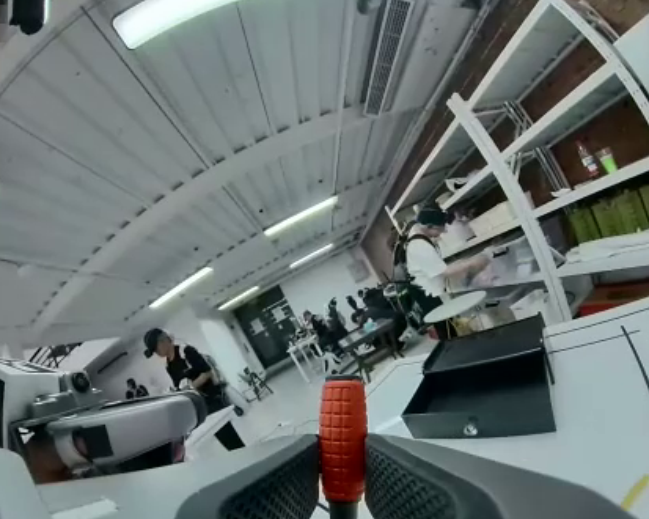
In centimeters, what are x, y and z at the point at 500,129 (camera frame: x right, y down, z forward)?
(152.6, -125.2, 177.9)

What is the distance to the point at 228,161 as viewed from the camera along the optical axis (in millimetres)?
2382

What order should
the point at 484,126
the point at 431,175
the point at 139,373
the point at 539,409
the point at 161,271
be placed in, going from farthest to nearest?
the point at 139,373 → the point at 161,271 → the point at 431,175 → the point at 484,126 → the point at 539,409

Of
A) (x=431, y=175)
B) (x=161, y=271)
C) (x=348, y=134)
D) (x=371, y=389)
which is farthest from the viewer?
(x=161, y=271)

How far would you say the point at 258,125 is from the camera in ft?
7.314

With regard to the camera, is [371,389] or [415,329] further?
[415,329]

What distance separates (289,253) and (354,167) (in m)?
2.438

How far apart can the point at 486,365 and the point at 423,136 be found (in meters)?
3.322

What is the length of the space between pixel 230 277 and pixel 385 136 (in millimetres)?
4146

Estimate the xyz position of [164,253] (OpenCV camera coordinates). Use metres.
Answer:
(-2.296, -0.163, 3.151)

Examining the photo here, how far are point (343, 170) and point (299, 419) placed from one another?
12.140 ft

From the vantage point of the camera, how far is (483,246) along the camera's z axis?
6.586 feet

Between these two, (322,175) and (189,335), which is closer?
(322,175)

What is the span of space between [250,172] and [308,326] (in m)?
3.041

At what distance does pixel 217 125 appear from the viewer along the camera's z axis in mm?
1972

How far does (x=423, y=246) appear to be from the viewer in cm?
185.3

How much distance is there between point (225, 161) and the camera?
2.376 m

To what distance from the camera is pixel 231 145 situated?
2.282m

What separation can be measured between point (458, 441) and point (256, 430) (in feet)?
11.452

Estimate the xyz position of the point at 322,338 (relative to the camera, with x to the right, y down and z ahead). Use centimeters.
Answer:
(-4.2, 147.3, 425.7)

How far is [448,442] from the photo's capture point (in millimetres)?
276

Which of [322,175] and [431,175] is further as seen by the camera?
[322,175]

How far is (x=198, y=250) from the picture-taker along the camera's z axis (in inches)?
145.63
